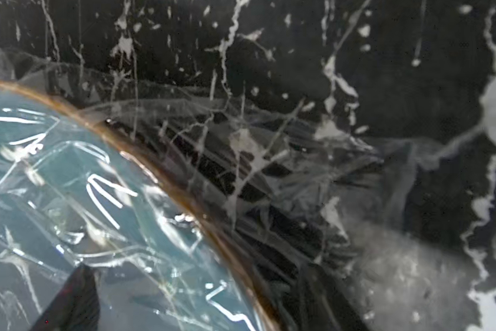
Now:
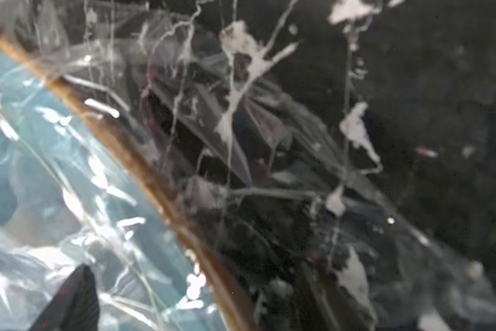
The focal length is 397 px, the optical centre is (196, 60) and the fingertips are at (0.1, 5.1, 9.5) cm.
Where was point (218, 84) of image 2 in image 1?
[226, 173]
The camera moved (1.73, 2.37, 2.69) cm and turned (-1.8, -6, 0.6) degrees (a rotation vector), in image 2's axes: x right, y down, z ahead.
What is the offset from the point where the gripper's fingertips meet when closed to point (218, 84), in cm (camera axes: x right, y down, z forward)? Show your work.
Match in image 1: (226, 173)
Lens distortion: small, but non-square pixels can throw off triangulation
Depth by eye ≈ 9.7 cm
Right of the camera = (x - centre x) × depth / focal length = (218 - 196) × 9.7 / 397 = 0.5 cm
Down from the camera = (y - centre y) × depth / focal length = (84 - 60) × 9.7 / 397 = 0.6 cm
From the fingertips = (right, down, depth) - fingertips = (0.5, 0.6, 9.7) - (0.1, 5.1, 9.5) = (0.4, -4.5, 0.2) cm
Between the fingers? no
